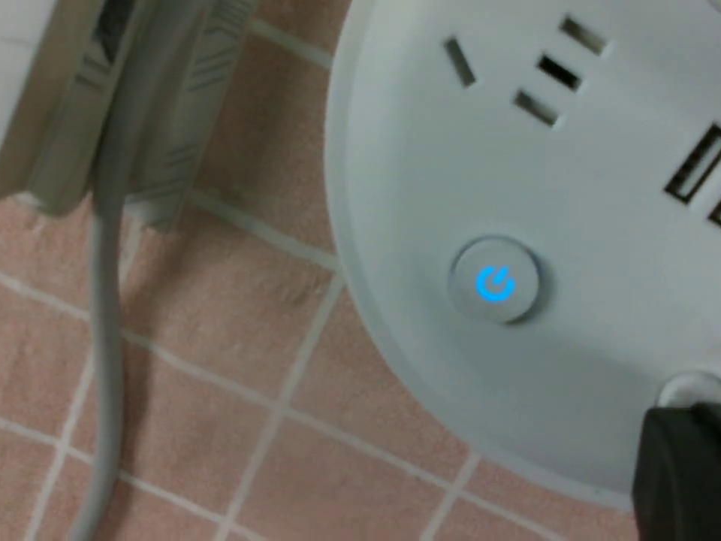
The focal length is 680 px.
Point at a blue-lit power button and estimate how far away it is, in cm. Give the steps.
Pixel: (493, 280)
Opposite edges: (452, 269), (538, 289)
Apparent span = sqrt((538 - 452)^2 + (289 - 269)^2) = 88 px
True span ≈ 1.5 cm
Depth = focal length * true span / apparent span = 680 * 1.5 / 88 = 11.6 cm
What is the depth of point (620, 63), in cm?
10.7
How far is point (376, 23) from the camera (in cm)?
11.1
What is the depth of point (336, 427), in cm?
16.6
